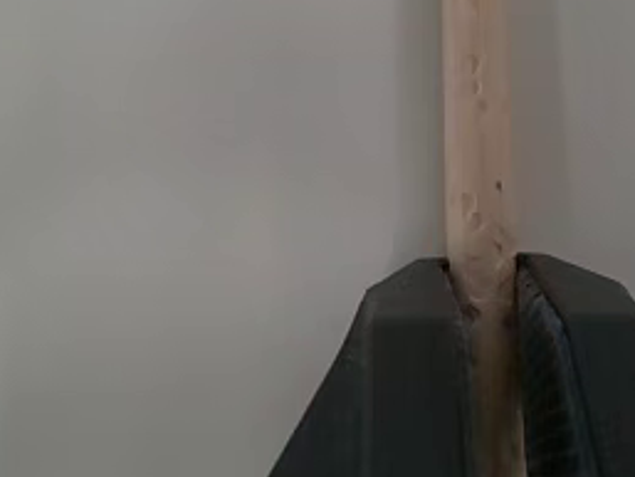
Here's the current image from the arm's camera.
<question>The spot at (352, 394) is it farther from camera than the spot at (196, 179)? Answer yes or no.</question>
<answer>no</answer>
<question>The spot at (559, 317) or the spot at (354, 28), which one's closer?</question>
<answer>the spot at (559, 317)</answer>
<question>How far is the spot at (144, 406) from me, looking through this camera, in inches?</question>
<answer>3.9 inches</answer>
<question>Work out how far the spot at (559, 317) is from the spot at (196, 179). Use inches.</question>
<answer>1.7 inches</answer>
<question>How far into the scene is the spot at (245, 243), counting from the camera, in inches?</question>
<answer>4.0 inches</answer>
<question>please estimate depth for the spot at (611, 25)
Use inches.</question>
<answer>4.3 inches</answer>
